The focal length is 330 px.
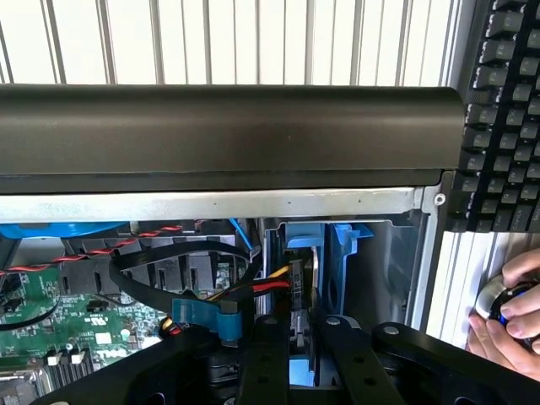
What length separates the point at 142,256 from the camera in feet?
0.683

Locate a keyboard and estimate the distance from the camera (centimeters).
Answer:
[506, 118], 26.5 centimeters

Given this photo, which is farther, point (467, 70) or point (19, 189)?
point (467, 70)

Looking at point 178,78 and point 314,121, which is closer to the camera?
point 314,121

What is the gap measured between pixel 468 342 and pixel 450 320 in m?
0.034

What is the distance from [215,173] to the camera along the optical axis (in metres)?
0.123

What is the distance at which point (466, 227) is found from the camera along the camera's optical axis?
0.295 m

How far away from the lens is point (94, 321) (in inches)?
12.06

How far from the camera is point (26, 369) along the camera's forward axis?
12.34 inches

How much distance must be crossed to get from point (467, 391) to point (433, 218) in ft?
0.245

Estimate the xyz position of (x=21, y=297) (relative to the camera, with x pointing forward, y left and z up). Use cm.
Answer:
(29.3, 22.1, -8.2)

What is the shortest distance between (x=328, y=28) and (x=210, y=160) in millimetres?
208

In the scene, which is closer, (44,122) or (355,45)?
(44,122)

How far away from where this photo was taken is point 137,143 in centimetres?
11.6

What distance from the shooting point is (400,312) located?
0.569 feet

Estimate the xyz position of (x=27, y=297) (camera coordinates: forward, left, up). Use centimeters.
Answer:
(29.3, 21.7, -8.2)

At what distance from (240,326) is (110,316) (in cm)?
26.1

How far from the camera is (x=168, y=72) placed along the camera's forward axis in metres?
0.268
